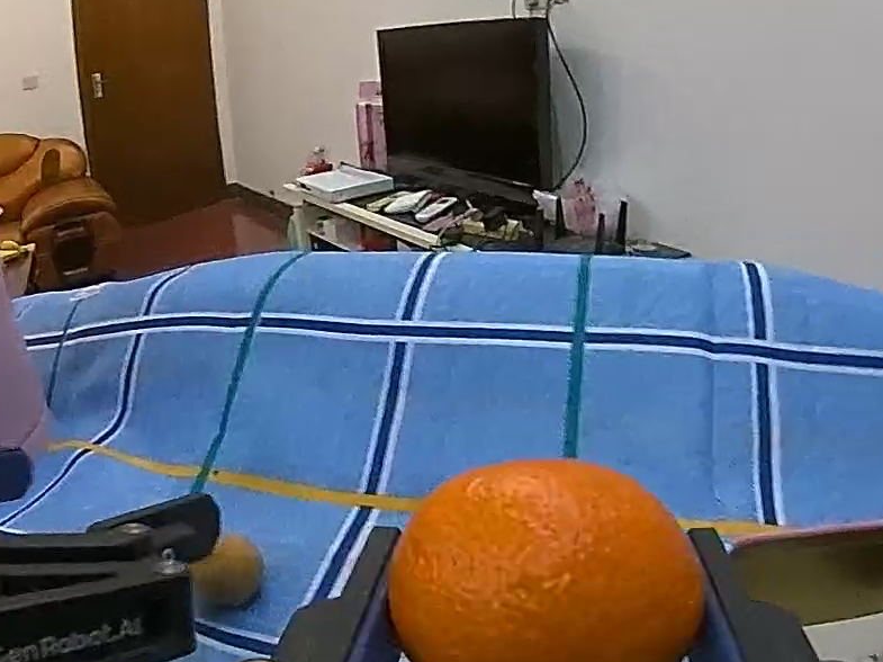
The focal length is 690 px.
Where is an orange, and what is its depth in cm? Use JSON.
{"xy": [546, 584], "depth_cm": 8.6}
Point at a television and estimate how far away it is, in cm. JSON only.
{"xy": [465, 91], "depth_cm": 182.7}
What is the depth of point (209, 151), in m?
3.99
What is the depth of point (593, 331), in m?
0.30
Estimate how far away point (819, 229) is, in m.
1.31
